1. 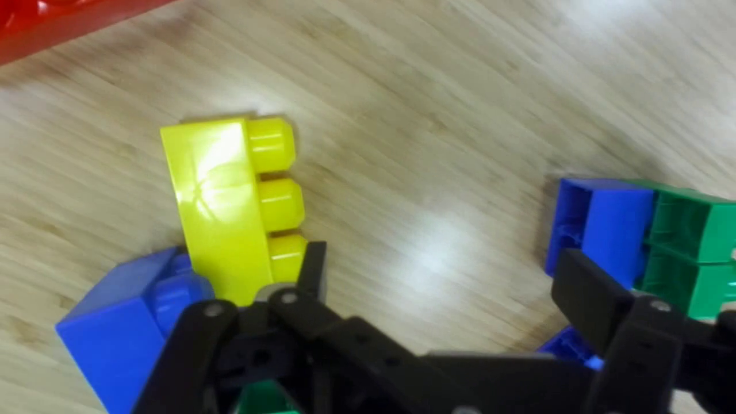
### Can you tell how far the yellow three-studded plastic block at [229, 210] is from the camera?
Approximately 197mm.

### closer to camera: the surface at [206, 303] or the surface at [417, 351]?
Going with the surface at [206, 303].

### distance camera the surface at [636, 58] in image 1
Roughly 236mm.

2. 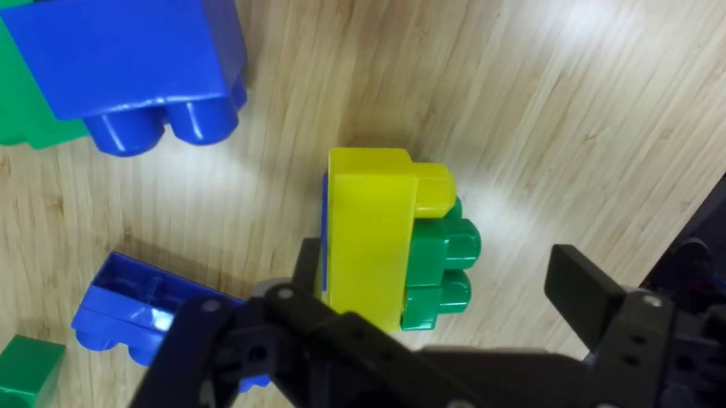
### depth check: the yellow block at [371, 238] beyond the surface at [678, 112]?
no

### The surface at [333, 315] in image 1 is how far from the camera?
That's 105mm.

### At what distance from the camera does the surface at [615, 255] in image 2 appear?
Looks like 290mm.

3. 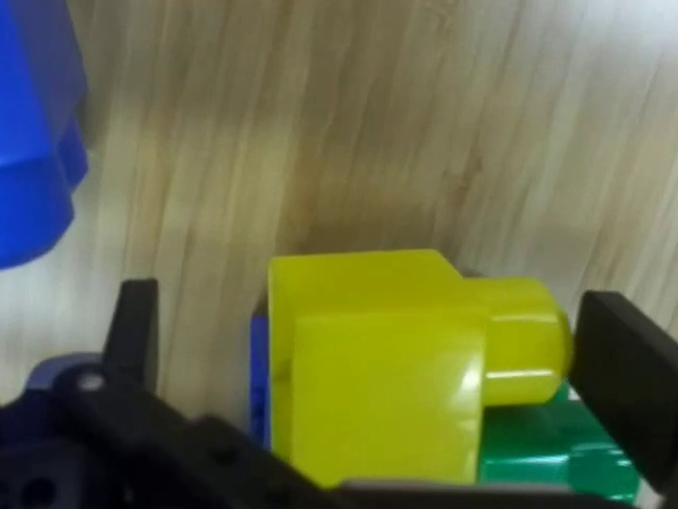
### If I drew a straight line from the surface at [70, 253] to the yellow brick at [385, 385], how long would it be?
Close to 92mm.

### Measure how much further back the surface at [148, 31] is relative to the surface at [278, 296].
Roughly 25mm.

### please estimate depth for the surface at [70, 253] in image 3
Looks like 186mm.

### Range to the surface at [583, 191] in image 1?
Maybe 249mm.

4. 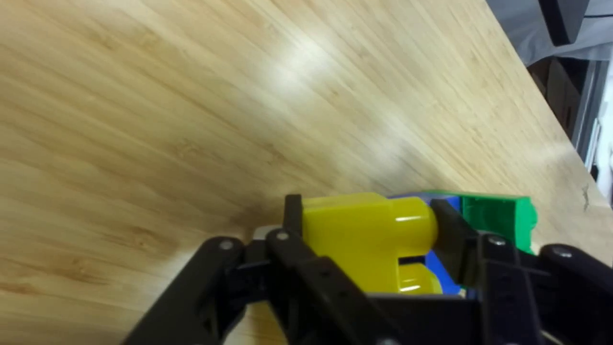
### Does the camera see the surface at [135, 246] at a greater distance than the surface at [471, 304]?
yes

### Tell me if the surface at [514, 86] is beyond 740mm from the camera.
no

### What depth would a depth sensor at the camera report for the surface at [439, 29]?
I'd estimate 235mm.

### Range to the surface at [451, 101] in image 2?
About 222mm.

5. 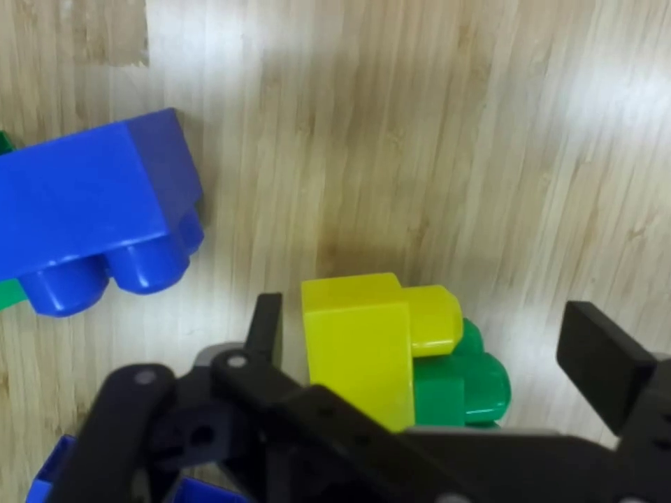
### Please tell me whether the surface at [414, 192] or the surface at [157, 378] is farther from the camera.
My answer is the surface at [414, 192].

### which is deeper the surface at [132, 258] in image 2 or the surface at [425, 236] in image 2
Looks like the surface at [132, 258] in image 2.

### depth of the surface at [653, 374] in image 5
Roughly 117mm from the viewpoint.

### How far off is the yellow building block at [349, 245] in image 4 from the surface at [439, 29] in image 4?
Around 171mm, point to point.

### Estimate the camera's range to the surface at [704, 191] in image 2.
269mm.

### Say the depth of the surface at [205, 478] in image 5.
Maybe 265mm.

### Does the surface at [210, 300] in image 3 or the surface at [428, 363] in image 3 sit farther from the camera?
Probably the surface at [210, 300] in image 3.

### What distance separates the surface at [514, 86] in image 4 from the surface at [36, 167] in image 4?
Close to 345mm.

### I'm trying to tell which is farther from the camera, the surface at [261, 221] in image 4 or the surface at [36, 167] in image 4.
That would be the surface at [261, 221] in image 4.

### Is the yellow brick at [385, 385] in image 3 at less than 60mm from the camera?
no

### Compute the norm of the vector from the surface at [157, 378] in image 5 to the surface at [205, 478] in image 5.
They're about 185mm apart.

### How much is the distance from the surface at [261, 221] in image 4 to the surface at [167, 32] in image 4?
Around 85mm, point to point.

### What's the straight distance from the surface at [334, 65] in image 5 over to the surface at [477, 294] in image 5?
~121mm

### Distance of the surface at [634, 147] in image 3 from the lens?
Estimated at 205mm.

